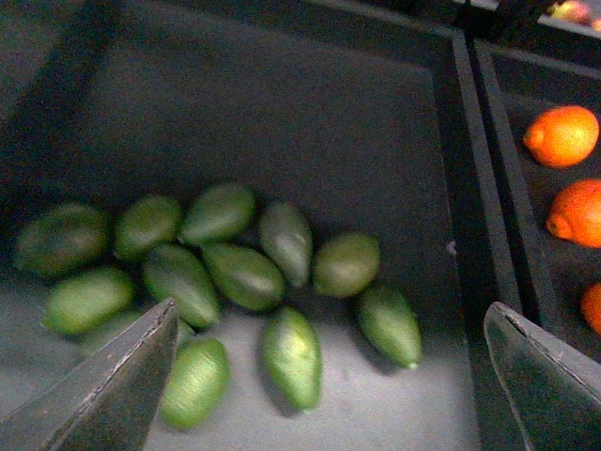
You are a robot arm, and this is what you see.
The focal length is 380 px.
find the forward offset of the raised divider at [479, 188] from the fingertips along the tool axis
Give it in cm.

37cm

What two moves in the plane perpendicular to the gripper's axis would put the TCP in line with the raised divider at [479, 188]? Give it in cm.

right 22cm; down 13cm

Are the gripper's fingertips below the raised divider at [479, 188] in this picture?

yes

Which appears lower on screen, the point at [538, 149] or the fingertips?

the fingertips

